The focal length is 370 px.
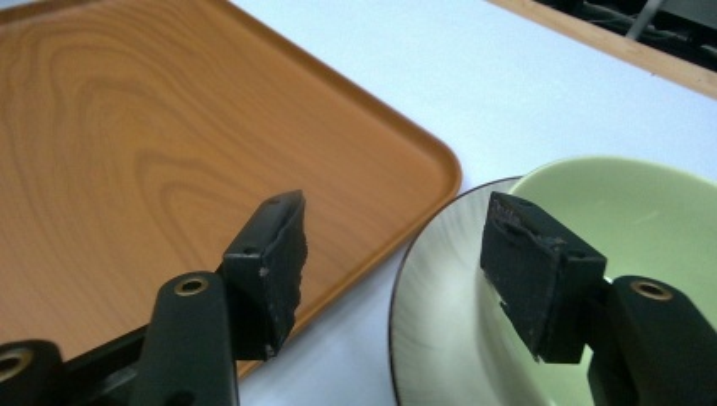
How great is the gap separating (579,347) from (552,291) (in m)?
0.01

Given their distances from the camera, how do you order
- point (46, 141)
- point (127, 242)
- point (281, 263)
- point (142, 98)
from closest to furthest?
point (281, 263), point (127, 242), point (46, 141), point (142, 98)

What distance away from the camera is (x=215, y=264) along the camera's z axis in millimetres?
184

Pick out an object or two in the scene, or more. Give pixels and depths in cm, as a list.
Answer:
- bowl (628, 203): 15.3 cm

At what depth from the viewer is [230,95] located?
0.881 feet

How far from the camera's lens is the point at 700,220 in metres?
0.14

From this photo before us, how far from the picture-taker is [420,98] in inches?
11.02

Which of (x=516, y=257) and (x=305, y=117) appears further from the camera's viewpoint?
(x=305, y=117)

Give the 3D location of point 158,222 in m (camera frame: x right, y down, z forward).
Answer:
(-0.108, 0.011, 0.198)

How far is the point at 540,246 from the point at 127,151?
24.1cm

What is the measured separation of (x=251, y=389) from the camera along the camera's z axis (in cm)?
15.3

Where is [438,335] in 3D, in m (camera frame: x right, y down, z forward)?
(0.035, 0.058, 0.160)

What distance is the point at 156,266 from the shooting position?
0.598 feet

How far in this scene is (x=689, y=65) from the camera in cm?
36.6

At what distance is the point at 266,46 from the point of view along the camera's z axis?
1.025ft

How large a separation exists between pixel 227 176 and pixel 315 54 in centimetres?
15.0

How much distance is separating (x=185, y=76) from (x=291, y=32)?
0.11 metres

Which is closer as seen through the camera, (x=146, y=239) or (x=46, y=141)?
(x=146, y=239)
